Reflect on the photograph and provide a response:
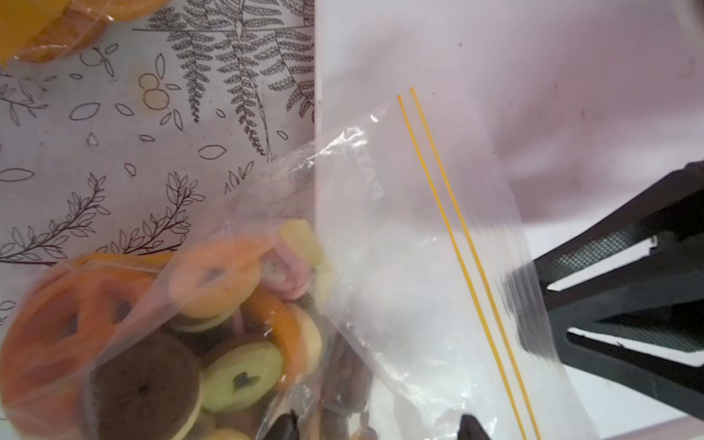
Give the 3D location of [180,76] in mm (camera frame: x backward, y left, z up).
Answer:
(-153, 67, 53)

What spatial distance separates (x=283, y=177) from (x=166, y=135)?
47 millimetres

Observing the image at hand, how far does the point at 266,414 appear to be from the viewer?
13.9 centimetres

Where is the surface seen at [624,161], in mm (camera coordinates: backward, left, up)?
(-212, -163, 33)

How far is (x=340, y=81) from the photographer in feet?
0.54

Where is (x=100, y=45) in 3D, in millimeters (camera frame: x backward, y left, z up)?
(-146, 92, 61)

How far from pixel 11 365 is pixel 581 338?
7.14 inches

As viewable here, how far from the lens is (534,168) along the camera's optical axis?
19.5 cm

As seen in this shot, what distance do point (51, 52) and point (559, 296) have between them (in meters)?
0.19

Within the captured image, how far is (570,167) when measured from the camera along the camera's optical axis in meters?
0.20

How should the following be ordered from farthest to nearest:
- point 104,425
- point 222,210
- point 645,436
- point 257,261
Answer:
point 645,436 > point 222,210 > point 257,261 > point 104,425

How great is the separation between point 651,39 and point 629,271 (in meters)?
0.17

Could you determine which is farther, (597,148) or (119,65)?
(597,148)

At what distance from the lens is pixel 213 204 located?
0.525 feet

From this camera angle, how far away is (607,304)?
0.388 feet

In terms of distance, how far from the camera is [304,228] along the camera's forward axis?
151mm

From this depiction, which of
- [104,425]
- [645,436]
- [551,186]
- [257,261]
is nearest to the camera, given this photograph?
[104,425]

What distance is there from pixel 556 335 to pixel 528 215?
8.0 centimetres

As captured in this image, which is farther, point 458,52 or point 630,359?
point 458,52

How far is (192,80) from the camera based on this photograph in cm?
15.5

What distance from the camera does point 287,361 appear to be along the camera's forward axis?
0.14 m

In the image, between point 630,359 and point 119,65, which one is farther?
point 119,65

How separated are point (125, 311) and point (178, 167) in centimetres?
5.8
